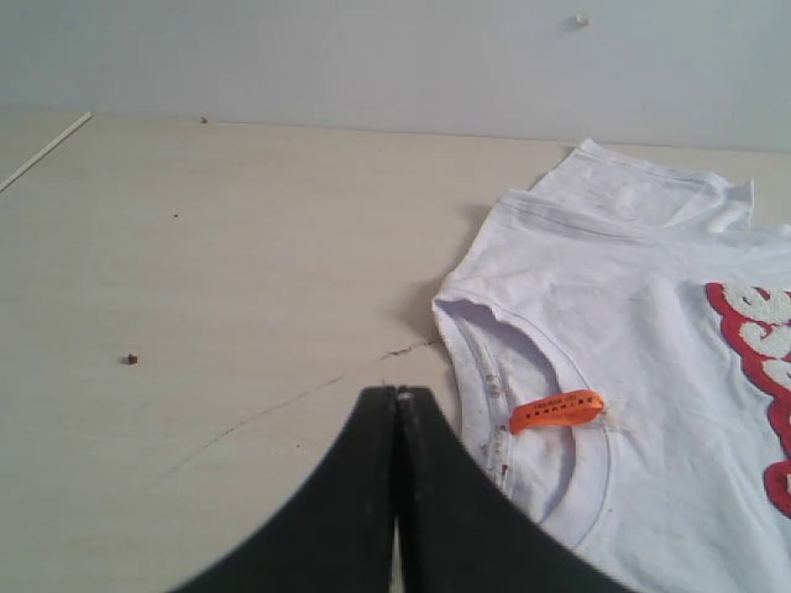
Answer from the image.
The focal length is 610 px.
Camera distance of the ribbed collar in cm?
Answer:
Maybe 38.2 cm.
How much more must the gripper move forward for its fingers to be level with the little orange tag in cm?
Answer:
I'd say 17.9 cm.
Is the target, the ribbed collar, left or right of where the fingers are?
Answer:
Going by the photo, right.
